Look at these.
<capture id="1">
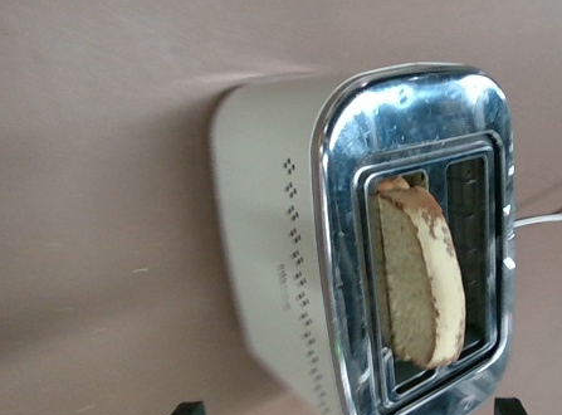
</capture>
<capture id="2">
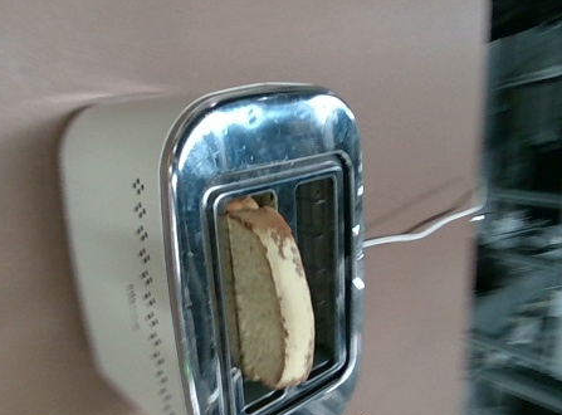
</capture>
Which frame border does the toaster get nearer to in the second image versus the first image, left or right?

left

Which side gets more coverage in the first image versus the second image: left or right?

left

